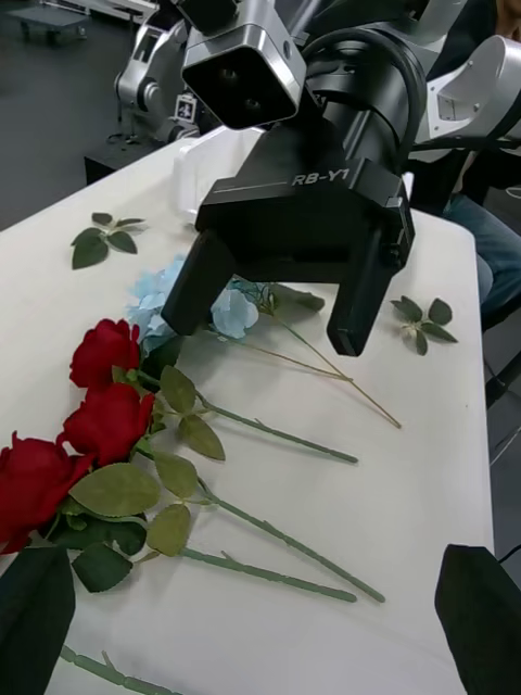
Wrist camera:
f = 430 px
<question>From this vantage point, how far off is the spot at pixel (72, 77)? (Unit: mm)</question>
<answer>3630 millimeters</answer>
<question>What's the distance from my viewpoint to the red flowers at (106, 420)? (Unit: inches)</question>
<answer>14.1 inches</answer>
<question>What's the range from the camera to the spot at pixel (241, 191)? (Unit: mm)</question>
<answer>229 millimeters</answer>
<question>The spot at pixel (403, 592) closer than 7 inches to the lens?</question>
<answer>No</answer>
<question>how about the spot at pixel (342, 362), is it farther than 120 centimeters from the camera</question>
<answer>No</answer>
